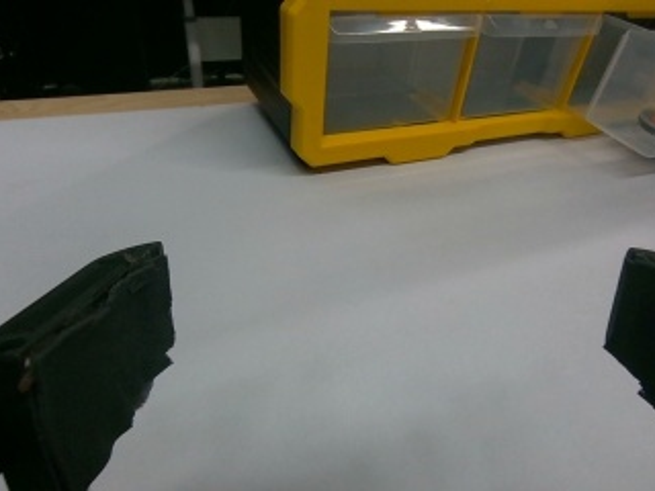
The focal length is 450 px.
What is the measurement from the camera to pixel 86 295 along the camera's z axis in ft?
0.229

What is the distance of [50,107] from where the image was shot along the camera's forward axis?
43.6 centimetres

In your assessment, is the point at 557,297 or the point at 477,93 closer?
the point at 557,297

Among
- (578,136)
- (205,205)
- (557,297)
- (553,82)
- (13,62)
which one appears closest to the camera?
(557,297)

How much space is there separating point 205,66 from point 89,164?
1476 millimetres

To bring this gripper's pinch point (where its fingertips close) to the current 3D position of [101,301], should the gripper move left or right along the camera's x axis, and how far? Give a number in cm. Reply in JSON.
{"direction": "left", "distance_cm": 5.0}

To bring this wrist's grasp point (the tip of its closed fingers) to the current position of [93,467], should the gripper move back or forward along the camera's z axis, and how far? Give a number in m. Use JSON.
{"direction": "back", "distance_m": 0.046}

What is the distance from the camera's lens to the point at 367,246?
266mm

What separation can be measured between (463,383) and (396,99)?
21.4 centimetres

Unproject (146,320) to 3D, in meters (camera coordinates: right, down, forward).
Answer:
(-0.032, 0.013, 0.081)

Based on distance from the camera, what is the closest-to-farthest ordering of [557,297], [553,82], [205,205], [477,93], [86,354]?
[86,354], [557,297], [205,205], [477,93], [553,82]

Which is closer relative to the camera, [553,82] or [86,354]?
[86,354]

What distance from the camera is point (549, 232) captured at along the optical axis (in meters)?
0.288

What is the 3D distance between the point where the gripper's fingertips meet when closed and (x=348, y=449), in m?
0.092

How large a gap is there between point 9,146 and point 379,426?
1.095ft

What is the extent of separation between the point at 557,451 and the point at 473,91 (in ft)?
0.899

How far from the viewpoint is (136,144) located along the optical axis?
13.72 inches

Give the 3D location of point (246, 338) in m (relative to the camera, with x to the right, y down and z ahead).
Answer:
(-0.037, 0.043, 0.209)

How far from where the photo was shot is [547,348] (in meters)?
0.212

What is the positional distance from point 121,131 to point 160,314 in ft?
1.065

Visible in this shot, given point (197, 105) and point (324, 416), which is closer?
point (324, 416)

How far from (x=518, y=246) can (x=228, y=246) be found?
17.8cm

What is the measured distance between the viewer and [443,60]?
320 mm

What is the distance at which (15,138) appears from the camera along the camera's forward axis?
34.6 centimetres

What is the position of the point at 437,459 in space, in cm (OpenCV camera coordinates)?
(4.2, 8.2, 16.8)

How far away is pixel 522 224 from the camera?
29.5 cm

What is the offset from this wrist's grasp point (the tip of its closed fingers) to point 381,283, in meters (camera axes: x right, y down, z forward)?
(0.015, 0.013, 0.130)
